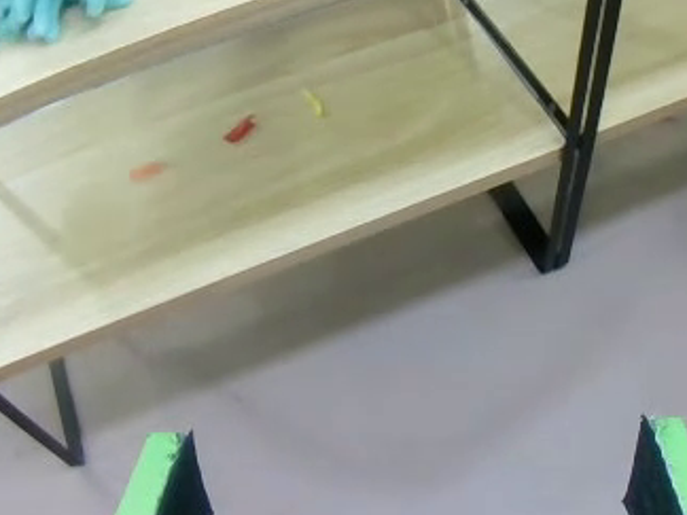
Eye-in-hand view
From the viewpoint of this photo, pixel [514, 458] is 533 mm away.
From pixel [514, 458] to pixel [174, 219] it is 289 mm.
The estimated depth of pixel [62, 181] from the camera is 506 mm.
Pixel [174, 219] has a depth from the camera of 476 mm.
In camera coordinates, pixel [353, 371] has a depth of 582 mm.
